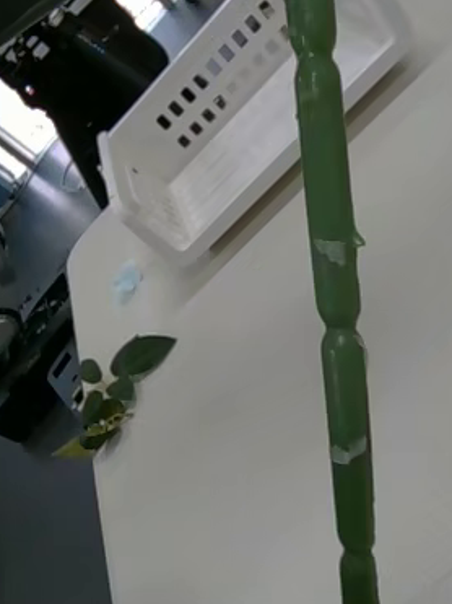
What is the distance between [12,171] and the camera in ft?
15.736

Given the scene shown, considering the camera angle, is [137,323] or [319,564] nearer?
[319,564]

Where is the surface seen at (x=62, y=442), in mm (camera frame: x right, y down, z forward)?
(-617, 533, 2436)

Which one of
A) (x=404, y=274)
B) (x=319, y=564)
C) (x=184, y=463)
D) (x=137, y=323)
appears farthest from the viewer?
(x=137, y=323)

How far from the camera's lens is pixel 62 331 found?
2544mm

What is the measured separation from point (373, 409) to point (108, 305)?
0.524 m

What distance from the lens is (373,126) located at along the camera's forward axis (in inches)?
27.20

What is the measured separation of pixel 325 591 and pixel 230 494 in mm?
141

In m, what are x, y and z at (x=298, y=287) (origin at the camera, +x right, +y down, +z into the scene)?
(0.071, -0.013, 0.629)

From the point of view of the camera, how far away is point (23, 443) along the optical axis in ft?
8.702

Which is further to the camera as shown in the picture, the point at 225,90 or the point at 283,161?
the point at 225,90

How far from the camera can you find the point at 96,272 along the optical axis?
39.75 inches

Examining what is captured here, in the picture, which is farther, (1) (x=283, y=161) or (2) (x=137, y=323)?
(2) (x=137, y=323)

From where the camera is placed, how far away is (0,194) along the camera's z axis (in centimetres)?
469.0

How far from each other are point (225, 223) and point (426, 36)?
29.8cm

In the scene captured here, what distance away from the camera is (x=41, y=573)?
2058 millimetres

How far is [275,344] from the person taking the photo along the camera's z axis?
60.5 cm

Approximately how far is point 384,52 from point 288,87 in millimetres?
215

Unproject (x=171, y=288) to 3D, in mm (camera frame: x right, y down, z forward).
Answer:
(-66, -14, 813)

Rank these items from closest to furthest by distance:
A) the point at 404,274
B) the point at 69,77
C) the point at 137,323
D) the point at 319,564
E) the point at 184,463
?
the point at 319,564
the point at 404,274
the point at 184,463
the point at 137,323
the point at 69,77

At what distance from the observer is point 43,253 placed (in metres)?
3.736

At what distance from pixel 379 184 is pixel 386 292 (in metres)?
0.137

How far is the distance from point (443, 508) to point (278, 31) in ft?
2.347
